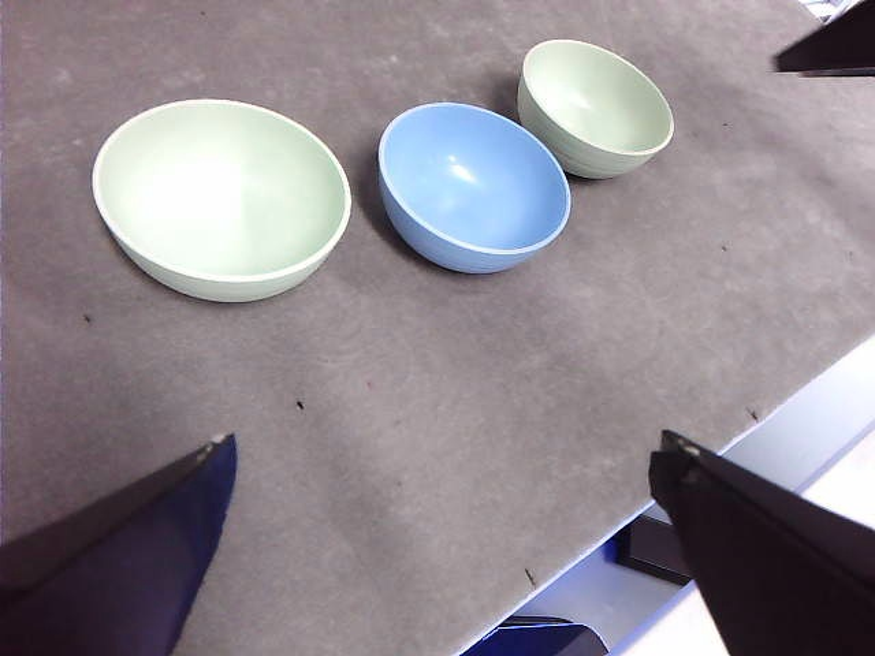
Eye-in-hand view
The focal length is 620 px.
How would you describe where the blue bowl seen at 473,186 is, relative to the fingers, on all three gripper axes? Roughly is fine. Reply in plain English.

The three-part move needed to put the fingertips on the blue bowl seen at 473,186 is 20 mm to the right, 7 mm up and 370 mm forward.

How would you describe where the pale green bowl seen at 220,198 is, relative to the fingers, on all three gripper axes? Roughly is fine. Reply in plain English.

The three-part move needed to put the fingertips on the pale green bowl seen at 220,198 is 147 mm to the left, 9 mm up and 293 mm forward.

